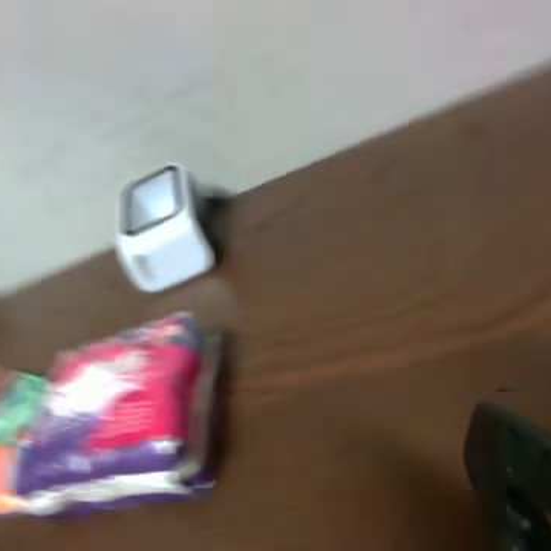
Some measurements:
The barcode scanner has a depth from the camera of 49 cm.
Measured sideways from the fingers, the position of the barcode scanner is 5 cm to the left.
